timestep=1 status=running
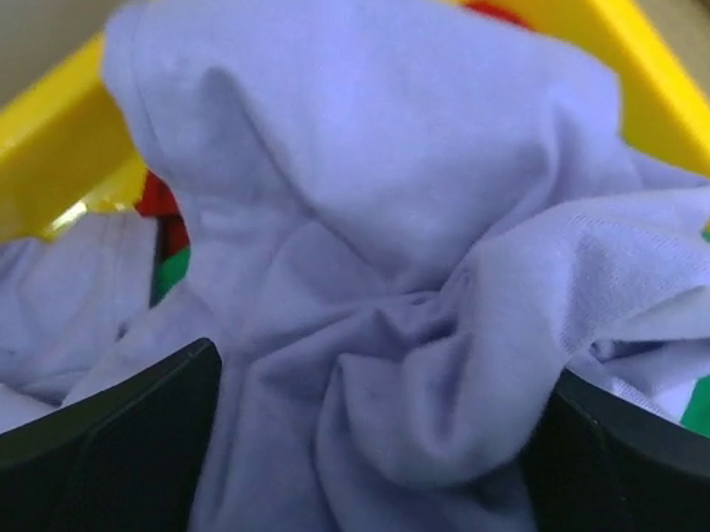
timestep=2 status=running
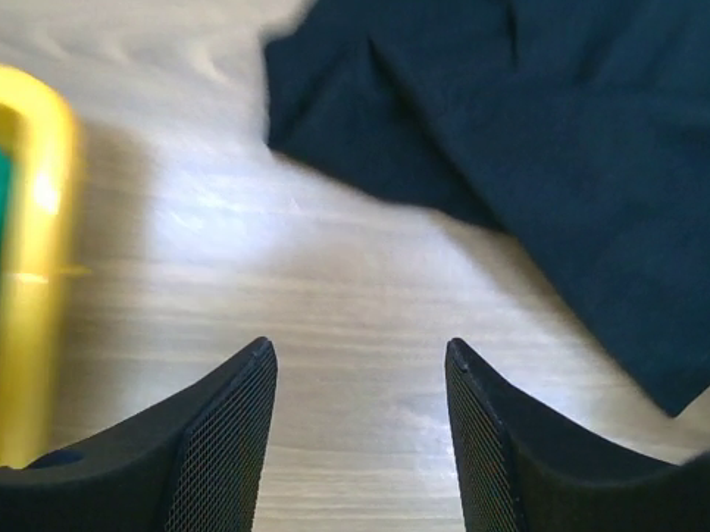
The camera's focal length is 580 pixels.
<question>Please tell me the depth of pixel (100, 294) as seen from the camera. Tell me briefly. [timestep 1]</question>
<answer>Pixel (100, 294) sits 8 in from the camera.</answer>
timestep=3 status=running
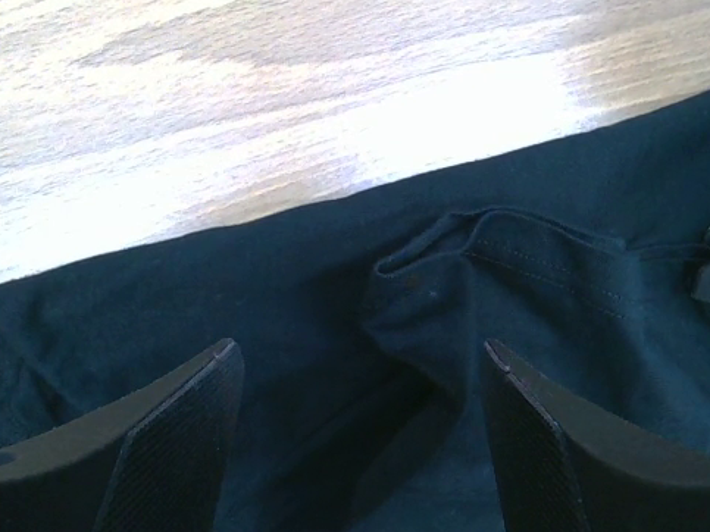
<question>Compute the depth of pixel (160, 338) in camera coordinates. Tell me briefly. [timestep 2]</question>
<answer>In camera coordinates, pixel (160, 338) has a depth of 10 in.</answer>
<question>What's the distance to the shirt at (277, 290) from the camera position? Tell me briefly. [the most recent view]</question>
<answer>The shirt at (277, 290) sits 7 in from the camera.</answer>
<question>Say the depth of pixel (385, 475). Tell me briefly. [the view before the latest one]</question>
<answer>Pixel (385, 475) sits 10 in from the camera.</answer>
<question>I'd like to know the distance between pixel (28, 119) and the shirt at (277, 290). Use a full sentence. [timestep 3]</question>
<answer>The Euclidean distance from pixel (28, 119) to the shirt at (277, 290) measures 4 in.</answer>
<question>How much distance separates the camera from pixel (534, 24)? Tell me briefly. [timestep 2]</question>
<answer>In camera coordinates, pixel (534, 24) has a depth of 10 in.</answer>
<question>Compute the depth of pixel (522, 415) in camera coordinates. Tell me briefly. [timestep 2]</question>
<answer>The image puts pixel (522, 415) at a depth of 4 in.</answer>
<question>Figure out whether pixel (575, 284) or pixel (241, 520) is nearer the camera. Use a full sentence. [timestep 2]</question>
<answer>Of pixel (241, 520) and pixel (575, 284), the one in front from the camera's view is pixel (241, 520).</answer>
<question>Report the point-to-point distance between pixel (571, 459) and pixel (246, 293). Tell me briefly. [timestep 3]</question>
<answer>The distance from pixel (571, 459) to pixel (246, 293) is 5 in.</answer>
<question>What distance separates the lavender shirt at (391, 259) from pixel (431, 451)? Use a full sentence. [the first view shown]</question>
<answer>The 3D distance between the lavender shirt at (391, 259) and pixel (431, 451) comes to 2 in.</answer>
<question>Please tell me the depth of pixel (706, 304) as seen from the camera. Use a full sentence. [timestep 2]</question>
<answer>Seen from the camera, pixel (706, 304) lies at a depth of 11 in.</answer>
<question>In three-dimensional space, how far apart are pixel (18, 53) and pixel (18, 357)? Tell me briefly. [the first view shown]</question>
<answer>The straight-line distance between pixel (18, 53) and pixel (18, 357) is 5 in.</answer>
